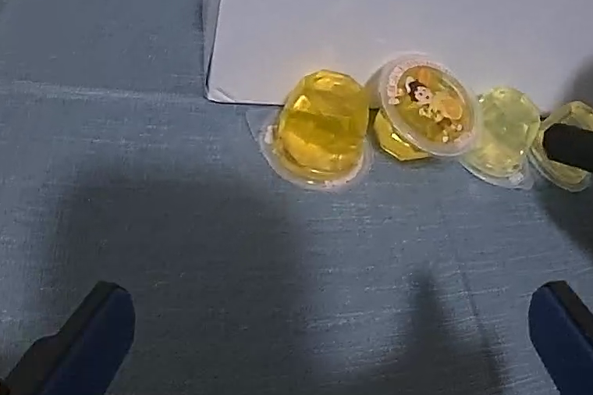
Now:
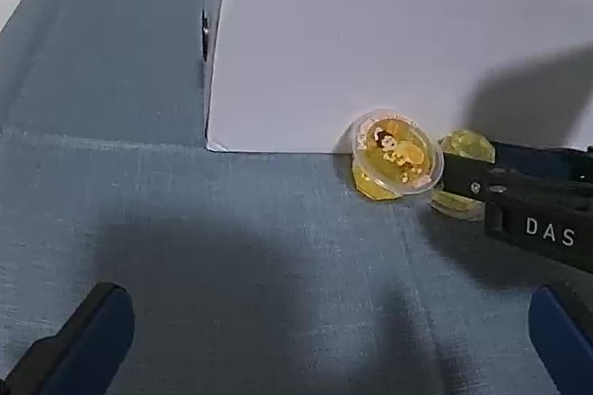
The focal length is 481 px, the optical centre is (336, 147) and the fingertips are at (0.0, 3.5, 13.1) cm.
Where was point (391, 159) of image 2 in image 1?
[427, 115]
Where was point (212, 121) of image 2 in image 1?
[215, 65]
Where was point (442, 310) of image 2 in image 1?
[486, 293]
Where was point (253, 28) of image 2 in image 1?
out of view
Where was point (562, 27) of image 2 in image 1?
out of view
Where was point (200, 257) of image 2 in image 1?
[200, 230]
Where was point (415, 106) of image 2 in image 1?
[451, 55]
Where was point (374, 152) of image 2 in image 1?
[407, 106]
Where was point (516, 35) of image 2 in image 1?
out of view
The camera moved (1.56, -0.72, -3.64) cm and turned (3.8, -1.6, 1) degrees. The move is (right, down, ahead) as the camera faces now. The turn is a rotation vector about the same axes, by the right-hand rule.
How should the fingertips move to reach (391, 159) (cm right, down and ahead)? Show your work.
Same point in image 1: (427, 115)
Lens distortion: small
Without the rotation = (427, 115) rotated by (-3.8, 1.6, -1) degrees = (440, 145)
Shift in x = 440 − 391 = 49 px
Pixels from centre = 440 − 336 = 104 px
Depth = (focal length × move right − pixels from centre × move ahead) ÷ shift = (481 × 1.56 − 104 × (-3.64)) ÷ 49 = (750.36 − (-378.56)) ÷ 49 = 1128.92 ÷ 49 = 23.0 cm
Right of the camera = (x − centre x) × depth ÷ focal length = (391 − 336) × 23.0 ÷ 481 = 2.6 cm
Down from the camera = (y − centre y) × depth ÷ focal length = (159 − 147) × 23.0 ÷ 481 = 0.6 cm
From the fingertips = (right, down, depth) − fingertips = (2.6, 0.6, 23.0) − (0.0, 3.5, 13.1) = (2.6, -2.9, 9.9) cm
Between the fingers? no
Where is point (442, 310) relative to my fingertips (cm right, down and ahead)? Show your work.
Same point in image 1: (486, 293)
Lens distortion: large, but it has little effect on this depth
Without the rotation = (486, 293) rotated by (-3.8, 1.6, -1) degrees = (507, 327)
Shift in x = 507 − 442 = 65 px
Pixels from centre = 507 − 336 = 171 px
Depth = (focal length × move right − pixels from centre × move ahead) ÷ shift = (481 × 1.56 − 171 × (-3.64)) ÷ 65 = (750.36 − (-622.44)) ÷ 65 = 1372.8 ÷ 65 = 21.1 cm
Right of the camera ≈ 4.9 cm
Down from the camera ≈ 7.6 cm
From the fingertips = (right, down, depth) − fingertips = (4.9, 7.6, 21.1) − (0.0, 3.5, 13.1) = (4.9, 4.1, 8.0) cm
Between the fingers? no
